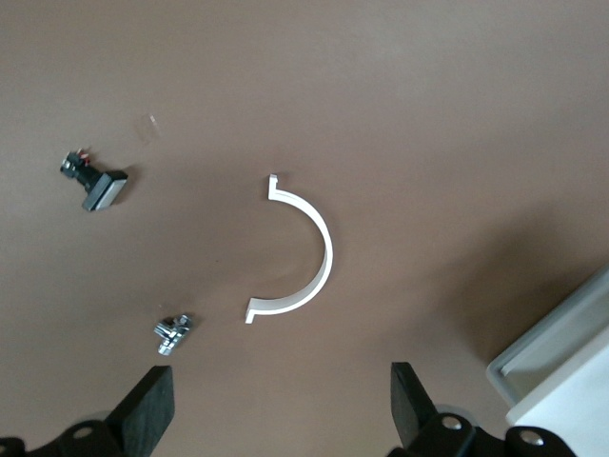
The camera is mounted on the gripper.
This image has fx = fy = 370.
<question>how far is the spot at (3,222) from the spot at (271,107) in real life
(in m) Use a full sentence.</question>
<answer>In the real scene, the spot at (271,107) and the spot at (3,222) are separated by 0.346 meters, point to point.</answer>
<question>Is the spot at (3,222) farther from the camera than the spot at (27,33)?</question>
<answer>yes</answer>
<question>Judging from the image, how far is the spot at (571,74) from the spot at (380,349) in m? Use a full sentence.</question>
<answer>A string stretched from the spot at (571,74) to the spot at (380,349) would measure 0.416 meters.</answer>
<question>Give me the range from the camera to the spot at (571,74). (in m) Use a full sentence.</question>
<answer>The depth of the spot at (571,74) is 0.421 meters.</answer>
